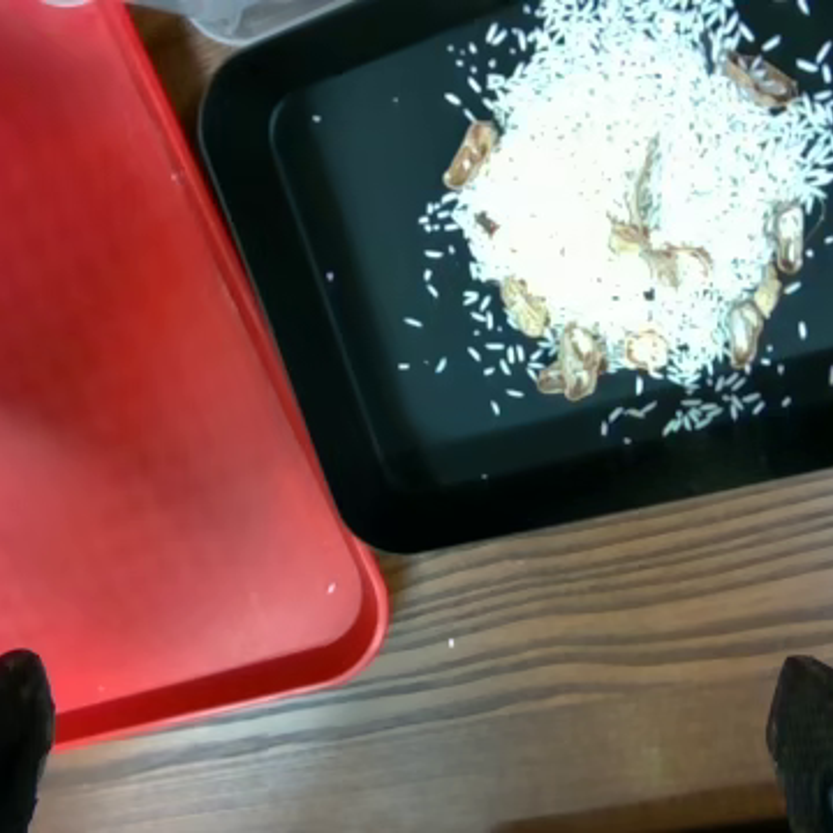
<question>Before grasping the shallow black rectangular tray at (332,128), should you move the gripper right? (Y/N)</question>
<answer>N</answer>
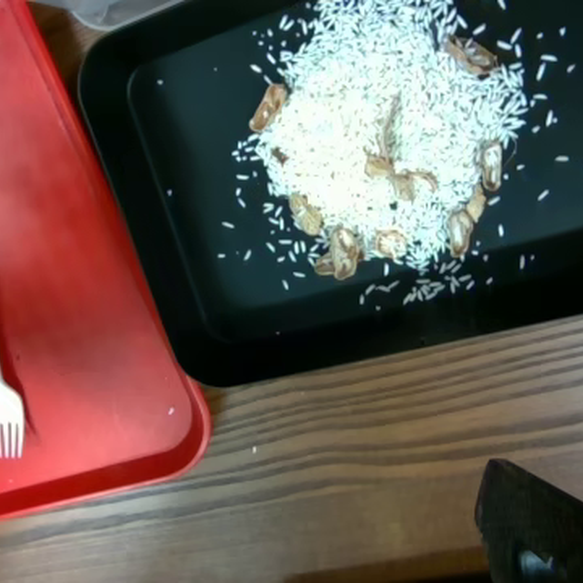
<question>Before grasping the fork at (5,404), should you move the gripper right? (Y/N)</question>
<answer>N</answer>
